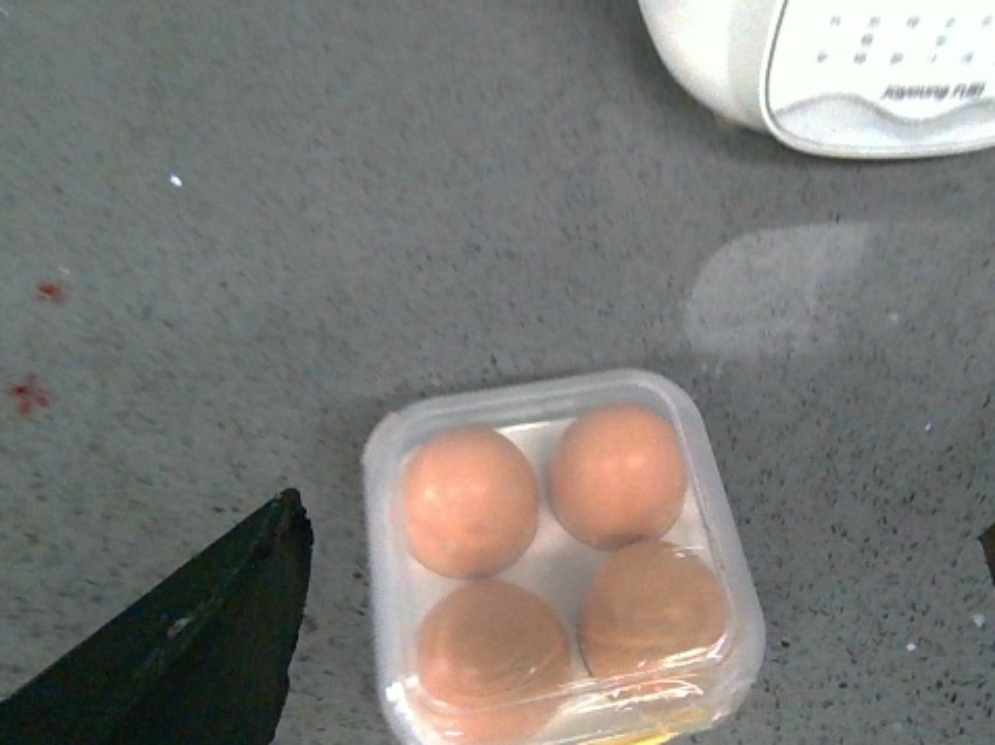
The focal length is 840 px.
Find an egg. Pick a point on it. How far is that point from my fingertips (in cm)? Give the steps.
Where the fingertips would meet: at (647, 522), depth: about 10.2 cm
Egg: at (472, 485), depth: about 22.4 cm
Forward = object depth - fingertip depth = 22.4 - 10.2 = 12.2 cm
Right of the fingertips: about -3.6 cm
Down from the fingertips: about 1.6 cm
Distance = sqrt(forward^2 + right^2 + down^2) = sqrt(12.2^2 + (-3.6)^2 + 1.6^2) = 12.8 cm
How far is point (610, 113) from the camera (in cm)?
40.4
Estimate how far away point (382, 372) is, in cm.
31.0
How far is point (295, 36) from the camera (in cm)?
42.2
